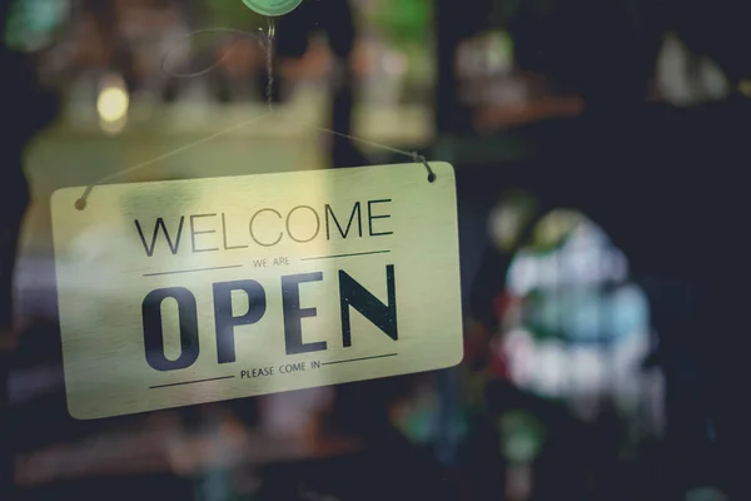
The hanging string is how far from the camera?
Roughly 35.2 in.
What is the longest dimension of the hanging sign @ (254, 283)?
Roughly 10.8 in.
Between the hanging string @ (268, 98) and the hanging sign @ (254, 283), how far is it?
Roughly 5.0 in.
What's the depth to the hanging sign @ (254, 283)?
Roughly 34.9 in.
